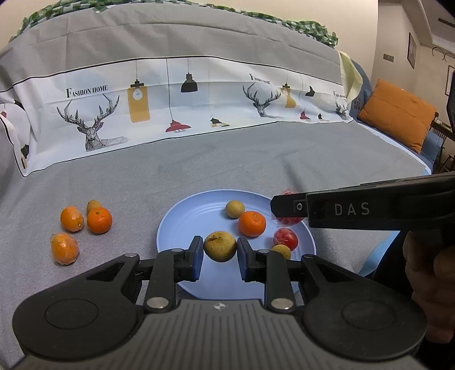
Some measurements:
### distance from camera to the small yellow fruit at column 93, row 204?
about 27.4 centimeters

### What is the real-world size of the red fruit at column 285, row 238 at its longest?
about 3.4 centimeters

